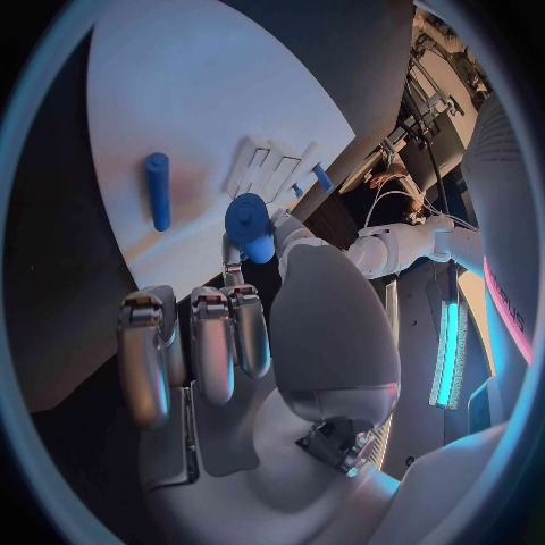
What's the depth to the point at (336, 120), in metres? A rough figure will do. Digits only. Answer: 0.16
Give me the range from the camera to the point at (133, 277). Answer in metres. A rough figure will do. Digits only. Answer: 0.13
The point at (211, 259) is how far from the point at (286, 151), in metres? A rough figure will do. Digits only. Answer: 0.20
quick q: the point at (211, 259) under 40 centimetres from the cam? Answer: yes
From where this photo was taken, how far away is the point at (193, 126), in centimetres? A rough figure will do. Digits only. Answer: 7
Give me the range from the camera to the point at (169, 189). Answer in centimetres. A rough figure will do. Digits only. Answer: 9
